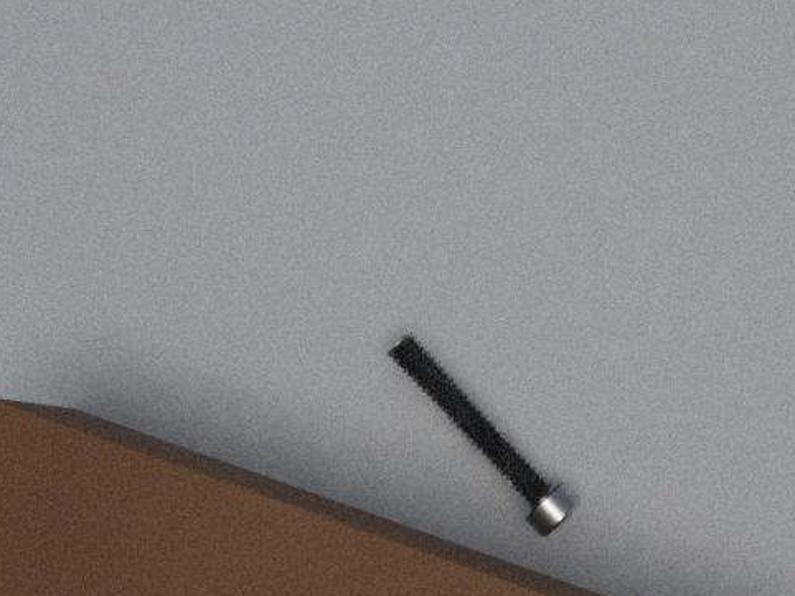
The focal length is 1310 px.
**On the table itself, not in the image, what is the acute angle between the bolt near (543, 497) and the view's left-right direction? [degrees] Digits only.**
47

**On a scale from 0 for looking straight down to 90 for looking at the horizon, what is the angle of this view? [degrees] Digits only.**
8

